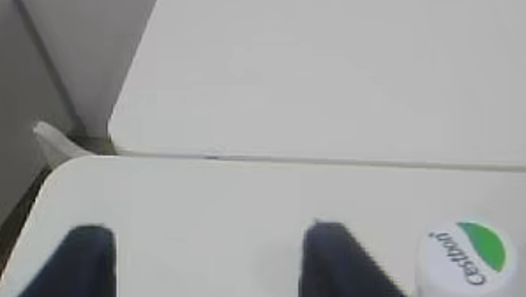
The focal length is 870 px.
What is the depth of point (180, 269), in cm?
51.3
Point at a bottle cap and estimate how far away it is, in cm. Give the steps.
Location: (465, 258)
Edge pixels: (417, 274), (516, 274)
Size in the image = 516 - 417 = 99 px
True size ≈ 3.0 cm
Distance = focal length * true size / size in the image = 870 * 3.0 / 99 = 26.4 cm
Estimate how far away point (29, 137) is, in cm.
147.0
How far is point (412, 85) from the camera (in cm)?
57.7
